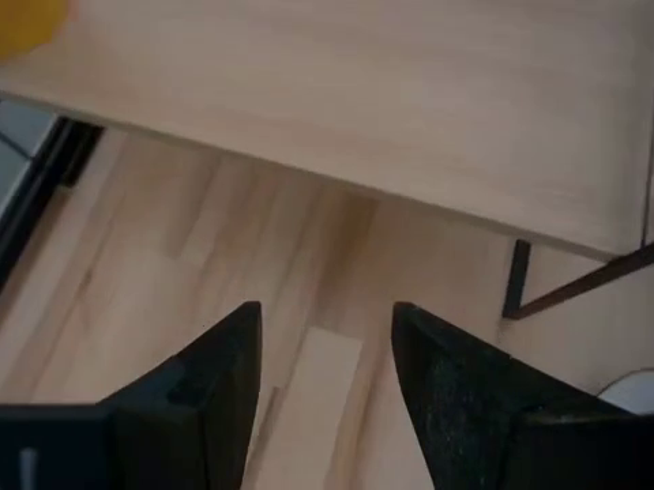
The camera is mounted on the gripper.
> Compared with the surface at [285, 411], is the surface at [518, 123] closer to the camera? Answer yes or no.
Yes
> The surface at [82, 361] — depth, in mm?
Roughly 329 millimetres from the viewpoint.
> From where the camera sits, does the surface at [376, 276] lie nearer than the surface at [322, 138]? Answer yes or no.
No
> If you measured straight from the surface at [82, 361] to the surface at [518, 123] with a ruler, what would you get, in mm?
Around 340 millimetres.
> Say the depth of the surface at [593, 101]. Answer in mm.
233 millimetres from the camera.
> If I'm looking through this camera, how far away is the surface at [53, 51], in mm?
I'd estimate 245 millimetres.
